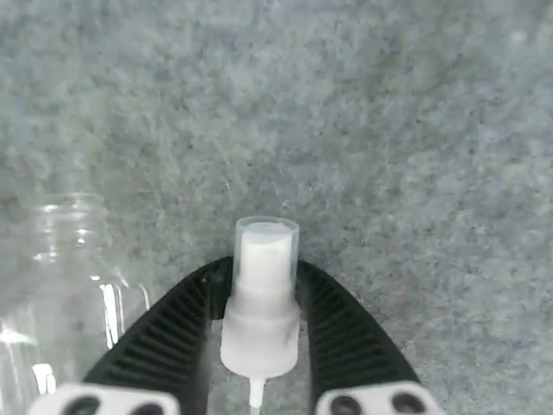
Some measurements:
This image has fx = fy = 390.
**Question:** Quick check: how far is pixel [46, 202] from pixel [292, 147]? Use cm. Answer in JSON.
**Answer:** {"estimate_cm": 7.8}

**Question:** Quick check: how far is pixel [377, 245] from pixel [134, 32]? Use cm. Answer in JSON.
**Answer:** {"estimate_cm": 9.7}

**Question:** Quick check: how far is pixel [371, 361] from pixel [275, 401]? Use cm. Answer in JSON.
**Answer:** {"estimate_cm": 6.7}

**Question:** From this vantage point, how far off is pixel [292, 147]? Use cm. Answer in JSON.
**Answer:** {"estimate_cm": 11.8}

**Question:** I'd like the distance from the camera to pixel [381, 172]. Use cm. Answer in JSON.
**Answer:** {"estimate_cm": 12.1}

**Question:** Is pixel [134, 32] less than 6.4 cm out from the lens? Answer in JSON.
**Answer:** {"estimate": false}

